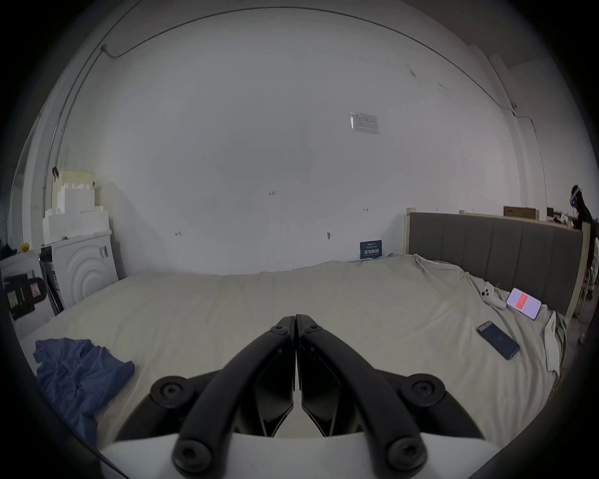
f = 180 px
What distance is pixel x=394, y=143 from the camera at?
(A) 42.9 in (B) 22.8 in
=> (A)
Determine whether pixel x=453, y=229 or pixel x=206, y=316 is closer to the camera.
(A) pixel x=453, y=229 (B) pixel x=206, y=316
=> (B)
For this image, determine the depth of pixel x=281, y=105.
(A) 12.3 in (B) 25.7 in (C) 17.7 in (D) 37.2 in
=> (D)
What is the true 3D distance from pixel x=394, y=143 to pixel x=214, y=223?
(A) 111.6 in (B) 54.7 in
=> (B)
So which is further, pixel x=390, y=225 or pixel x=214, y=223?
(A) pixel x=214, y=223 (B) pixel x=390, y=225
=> (B)
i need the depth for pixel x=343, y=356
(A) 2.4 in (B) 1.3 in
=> (A)
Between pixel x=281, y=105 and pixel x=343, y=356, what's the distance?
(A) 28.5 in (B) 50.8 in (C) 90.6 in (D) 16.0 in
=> (B)
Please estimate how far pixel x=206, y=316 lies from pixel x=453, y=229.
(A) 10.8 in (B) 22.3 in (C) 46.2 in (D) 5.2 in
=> (C)
